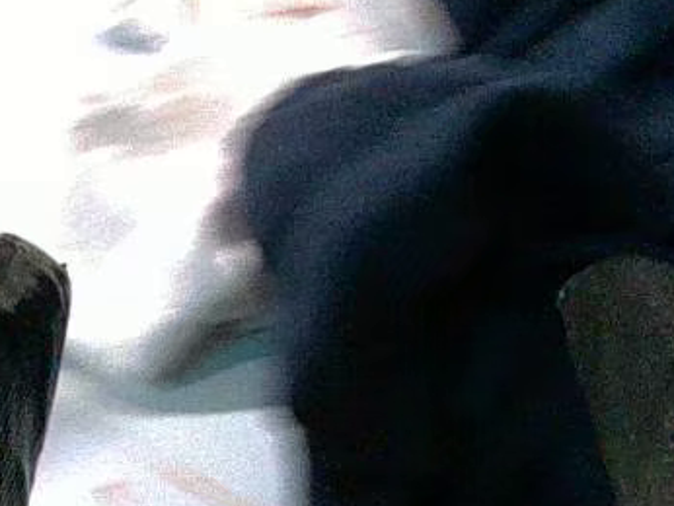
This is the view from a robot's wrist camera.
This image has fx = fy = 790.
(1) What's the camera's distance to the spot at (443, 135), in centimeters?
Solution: approx. 10.9 centimeters
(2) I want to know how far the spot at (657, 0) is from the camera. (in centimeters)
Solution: approx. 16.9 centimeters
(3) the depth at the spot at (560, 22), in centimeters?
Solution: approx. 18.6 centimeters
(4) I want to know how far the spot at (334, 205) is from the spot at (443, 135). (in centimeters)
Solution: approx. 1.8 centimeters
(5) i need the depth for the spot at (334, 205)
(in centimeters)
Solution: approx. 11.4 centimeters
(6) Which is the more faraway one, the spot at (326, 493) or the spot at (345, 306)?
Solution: the spot at (326, 493)
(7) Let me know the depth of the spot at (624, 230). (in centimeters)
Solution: approx. 12.6 centimeters
